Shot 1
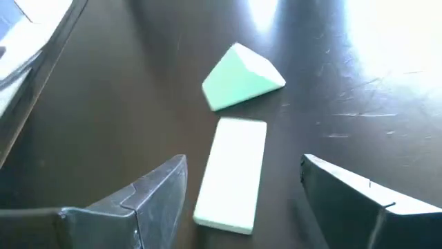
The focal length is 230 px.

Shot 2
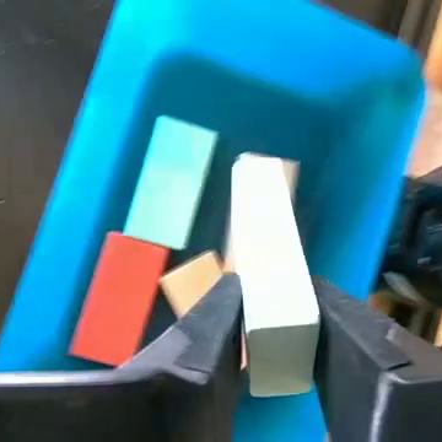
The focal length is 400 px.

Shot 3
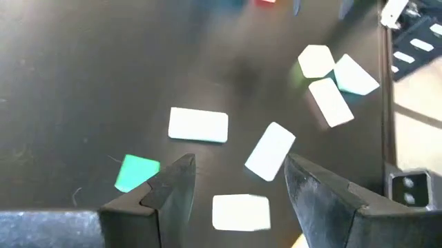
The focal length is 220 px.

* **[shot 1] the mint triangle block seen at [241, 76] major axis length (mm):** 58
